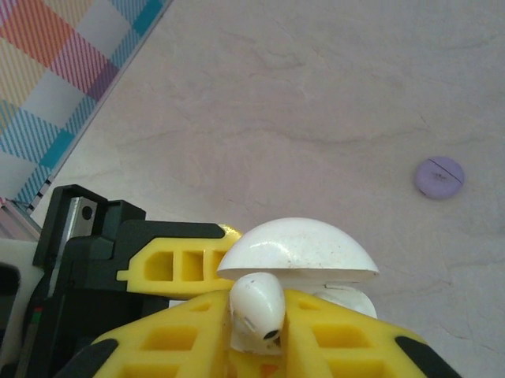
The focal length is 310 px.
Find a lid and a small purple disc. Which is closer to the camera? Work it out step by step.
Lid: at (298, 250), depth ≈ 8.5 cm
Small purple disc: at (439, 180), depth ≈ 35.0 cm
Depths: 8.5 < 35.0
Closer: lid
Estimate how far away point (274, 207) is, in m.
0.427
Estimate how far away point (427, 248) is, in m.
0.353
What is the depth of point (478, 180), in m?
0.354
